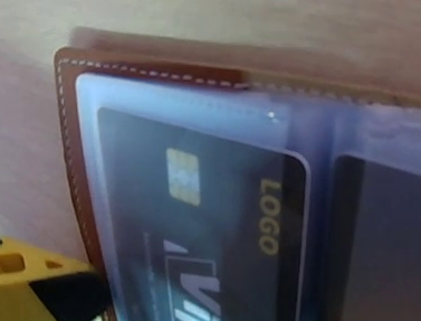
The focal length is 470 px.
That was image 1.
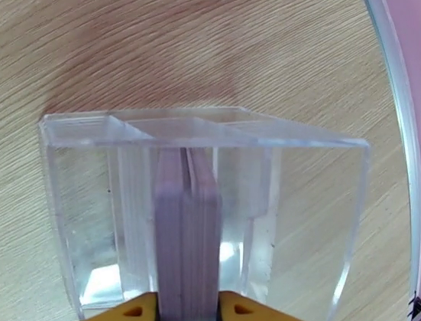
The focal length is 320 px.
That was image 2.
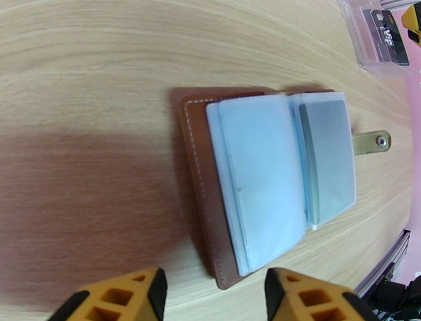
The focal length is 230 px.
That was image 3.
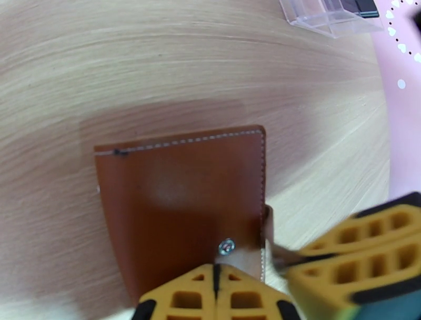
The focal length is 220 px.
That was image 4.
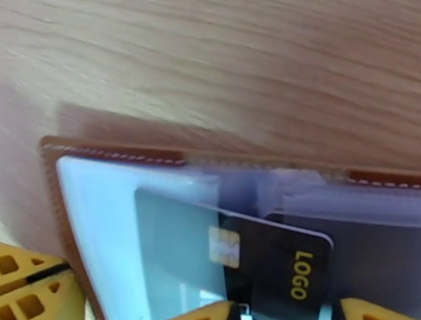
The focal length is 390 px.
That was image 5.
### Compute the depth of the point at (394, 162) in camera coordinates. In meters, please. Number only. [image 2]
0.197

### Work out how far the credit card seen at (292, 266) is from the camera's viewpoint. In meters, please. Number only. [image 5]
0.091

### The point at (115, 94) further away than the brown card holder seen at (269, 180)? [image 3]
No.

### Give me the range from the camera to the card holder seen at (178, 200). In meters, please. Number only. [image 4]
0.081

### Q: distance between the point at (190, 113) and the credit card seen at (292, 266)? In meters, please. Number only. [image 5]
0.048

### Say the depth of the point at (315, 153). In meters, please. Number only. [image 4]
0.158

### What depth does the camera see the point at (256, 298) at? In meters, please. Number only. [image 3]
0.138

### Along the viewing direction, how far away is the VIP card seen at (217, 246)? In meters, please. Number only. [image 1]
0.098

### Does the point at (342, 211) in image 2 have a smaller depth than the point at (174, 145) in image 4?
No.

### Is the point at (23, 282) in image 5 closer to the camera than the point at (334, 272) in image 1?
No.

